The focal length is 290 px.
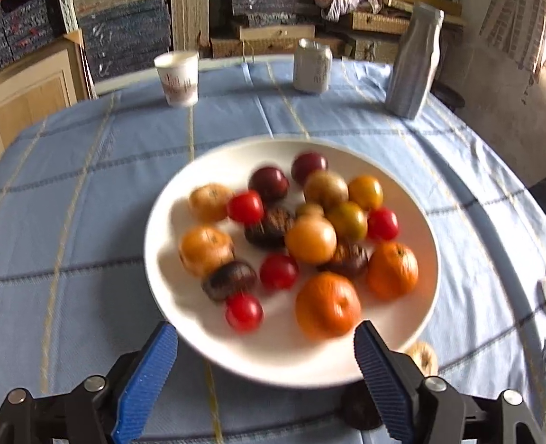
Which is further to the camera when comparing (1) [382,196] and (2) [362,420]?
(1) [382,196]

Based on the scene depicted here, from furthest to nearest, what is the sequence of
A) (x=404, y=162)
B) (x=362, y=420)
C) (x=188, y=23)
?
(x=188, y=23)
(x=404, y=162)
(x=362, y=420)

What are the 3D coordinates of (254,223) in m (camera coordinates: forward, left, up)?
(0.241, 0.015, -0.001)

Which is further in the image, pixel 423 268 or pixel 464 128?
pixel 464 128

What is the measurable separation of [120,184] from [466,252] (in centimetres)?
41.4

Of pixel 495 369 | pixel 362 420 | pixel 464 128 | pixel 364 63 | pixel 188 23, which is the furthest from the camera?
pixel 188 23

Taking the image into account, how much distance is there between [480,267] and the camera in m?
0.264

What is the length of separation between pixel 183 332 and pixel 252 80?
48.2cm

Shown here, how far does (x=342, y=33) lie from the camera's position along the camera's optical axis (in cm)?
119.7

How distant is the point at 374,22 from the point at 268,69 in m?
0.911

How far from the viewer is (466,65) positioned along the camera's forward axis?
1.219 m

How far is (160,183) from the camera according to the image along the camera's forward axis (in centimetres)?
32.2

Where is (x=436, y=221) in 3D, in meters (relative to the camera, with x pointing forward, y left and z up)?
(0.303, -0.190, 0.004)

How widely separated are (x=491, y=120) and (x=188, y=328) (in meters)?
1.756

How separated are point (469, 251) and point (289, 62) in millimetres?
493

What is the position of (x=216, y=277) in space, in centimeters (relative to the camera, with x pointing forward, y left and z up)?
(19.5, 3.9, -3.8)

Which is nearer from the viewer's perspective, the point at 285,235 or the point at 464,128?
the point at 285,235

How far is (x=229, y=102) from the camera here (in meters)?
0.453

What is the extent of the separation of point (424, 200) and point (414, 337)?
7.81 inches

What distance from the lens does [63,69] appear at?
0.844 metres

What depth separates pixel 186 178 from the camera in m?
0.273

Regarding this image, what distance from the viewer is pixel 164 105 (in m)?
0.453

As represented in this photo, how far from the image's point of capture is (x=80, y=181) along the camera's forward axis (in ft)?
1.064
